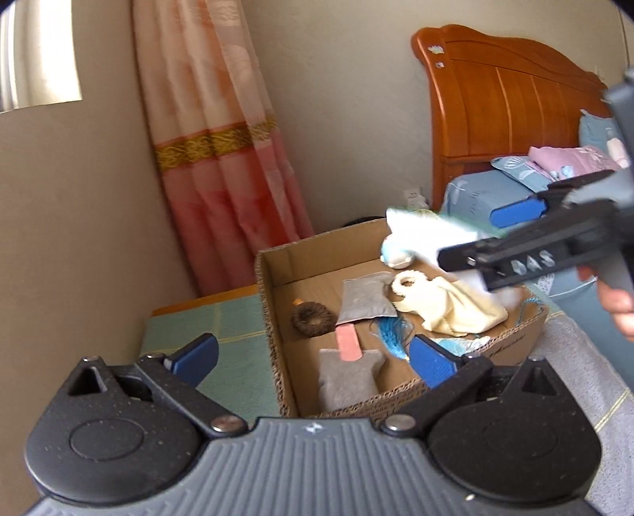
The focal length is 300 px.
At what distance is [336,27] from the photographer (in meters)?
0.83

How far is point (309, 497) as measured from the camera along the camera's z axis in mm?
40

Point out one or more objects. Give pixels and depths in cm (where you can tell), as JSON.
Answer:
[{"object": "cream cloth", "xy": [447, 306], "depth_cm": 29.8}, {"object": "open cardboard box", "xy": [269, 278]}, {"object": "pink curtain", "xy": [222, 178], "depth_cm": 65.5}, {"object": "pink strip", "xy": [348, 347], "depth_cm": 29.0}, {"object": "grey pouch", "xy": [367, 297], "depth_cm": 33.4}, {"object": "blue tassel", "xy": [390, 337], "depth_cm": 30.1}]

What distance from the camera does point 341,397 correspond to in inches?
9.28

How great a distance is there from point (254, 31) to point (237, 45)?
0.38m

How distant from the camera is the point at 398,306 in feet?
1.11

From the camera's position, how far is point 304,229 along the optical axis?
0.96 m

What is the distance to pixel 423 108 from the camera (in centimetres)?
104.9

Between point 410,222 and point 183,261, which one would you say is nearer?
point 410,222

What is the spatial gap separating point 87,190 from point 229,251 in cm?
42.7

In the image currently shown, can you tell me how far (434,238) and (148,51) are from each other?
0.72m

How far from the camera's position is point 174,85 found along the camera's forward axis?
20.43 inches

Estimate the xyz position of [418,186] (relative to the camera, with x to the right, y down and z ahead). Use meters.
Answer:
(0.473, -0.365, 1.238)

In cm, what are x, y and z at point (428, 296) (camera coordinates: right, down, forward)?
(13.2, 3.3, 32.0)

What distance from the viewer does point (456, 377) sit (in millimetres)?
78

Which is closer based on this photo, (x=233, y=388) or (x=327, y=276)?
(x=233, y=388)

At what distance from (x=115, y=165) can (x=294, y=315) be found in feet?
1.33

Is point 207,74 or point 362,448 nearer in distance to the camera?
point 362,448
